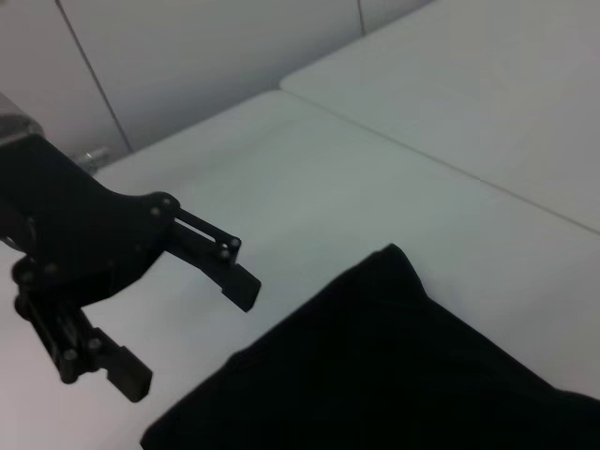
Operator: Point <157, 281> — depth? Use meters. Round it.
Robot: 0.51 m
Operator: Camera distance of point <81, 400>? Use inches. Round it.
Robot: 16 in
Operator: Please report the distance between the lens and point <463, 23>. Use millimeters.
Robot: 800 mm
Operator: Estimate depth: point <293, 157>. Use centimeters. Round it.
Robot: 63 cm
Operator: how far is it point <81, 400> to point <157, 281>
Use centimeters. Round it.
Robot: 12 cm
